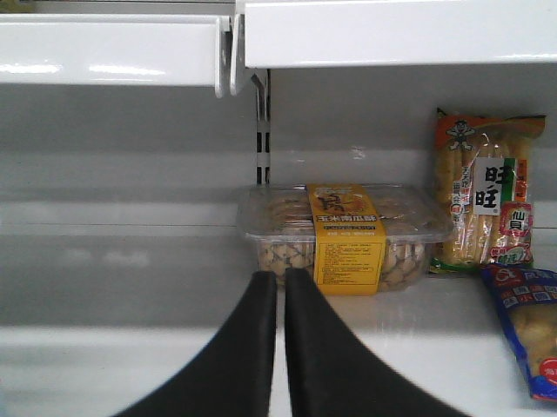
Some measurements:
I need the offset from my fingertips to the blue pack at (x=526, y=339) along my own left/right, up/down and forward/back axes.
Answer: 23.1 centimetres to the right, 19.5 centimetres down and 22.0 centimetres forward to reach the blue pack at (x=526, y=339).
